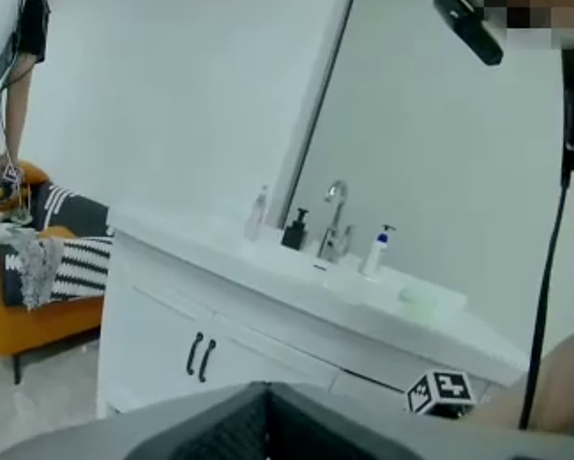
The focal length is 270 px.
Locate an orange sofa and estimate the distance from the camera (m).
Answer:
(45,305), 0.711 m

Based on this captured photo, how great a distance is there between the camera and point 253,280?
493mm

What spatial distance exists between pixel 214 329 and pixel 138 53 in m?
1.509

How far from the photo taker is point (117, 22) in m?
1.271

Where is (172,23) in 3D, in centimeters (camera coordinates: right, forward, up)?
(-57.9, 115.1, 109.5)

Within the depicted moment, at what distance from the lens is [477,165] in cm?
97.0

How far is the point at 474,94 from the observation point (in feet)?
3.145

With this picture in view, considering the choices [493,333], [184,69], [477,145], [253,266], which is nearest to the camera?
[253,266]

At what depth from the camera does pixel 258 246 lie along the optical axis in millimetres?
839

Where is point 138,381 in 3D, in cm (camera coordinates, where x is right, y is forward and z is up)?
(-42.2, 62.7, -43.0)

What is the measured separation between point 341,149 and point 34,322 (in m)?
1.403

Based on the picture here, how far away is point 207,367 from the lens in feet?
1.860

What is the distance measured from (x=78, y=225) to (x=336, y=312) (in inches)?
56.29

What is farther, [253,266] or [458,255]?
[458,255]

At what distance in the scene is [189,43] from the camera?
1.118 meters

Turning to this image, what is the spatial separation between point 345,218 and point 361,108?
1.566 ft

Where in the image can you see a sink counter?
(290, 269)

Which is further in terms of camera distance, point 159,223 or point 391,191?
point 391,191

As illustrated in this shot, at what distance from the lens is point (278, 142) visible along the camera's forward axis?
3.307 ft
